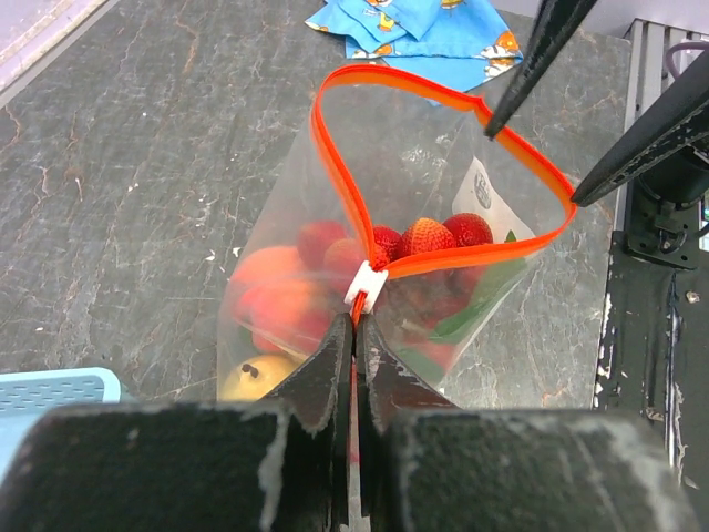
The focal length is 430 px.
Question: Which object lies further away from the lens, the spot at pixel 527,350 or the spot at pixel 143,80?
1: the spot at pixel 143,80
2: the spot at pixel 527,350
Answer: 1

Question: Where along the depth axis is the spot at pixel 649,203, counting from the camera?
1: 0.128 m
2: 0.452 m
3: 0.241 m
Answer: 2

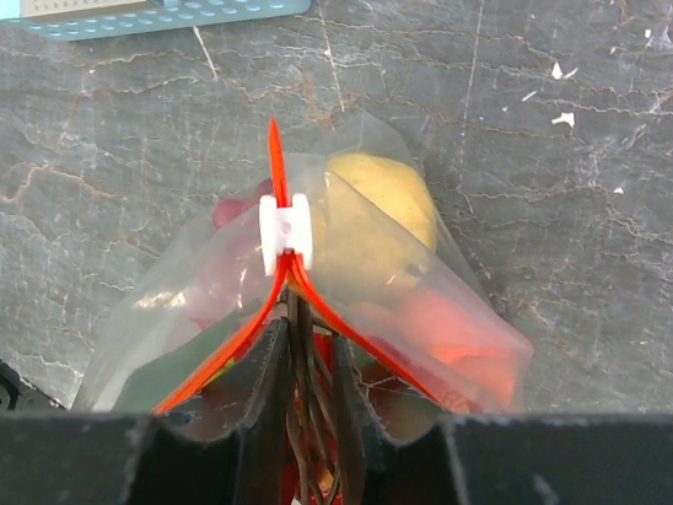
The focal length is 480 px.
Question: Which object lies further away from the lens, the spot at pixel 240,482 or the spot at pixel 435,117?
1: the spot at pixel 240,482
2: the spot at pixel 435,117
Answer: 2

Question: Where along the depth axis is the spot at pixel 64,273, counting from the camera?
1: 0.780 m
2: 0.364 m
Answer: 2

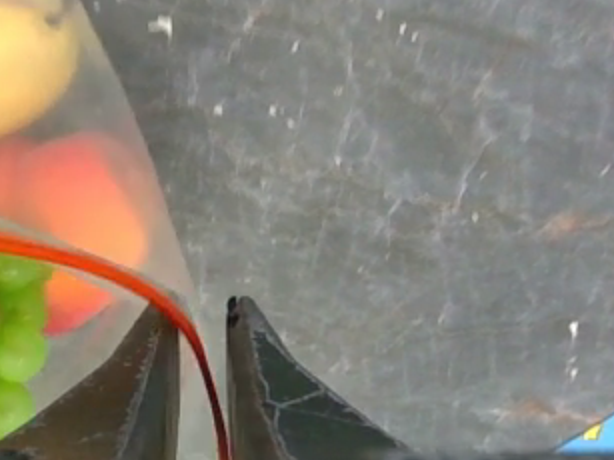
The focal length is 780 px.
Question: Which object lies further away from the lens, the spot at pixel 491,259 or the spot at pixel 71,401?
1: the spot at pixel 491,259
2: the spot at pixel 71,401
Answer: 1

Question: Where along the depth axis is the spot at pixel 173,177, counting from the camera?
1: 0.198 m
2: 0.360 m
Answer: 2

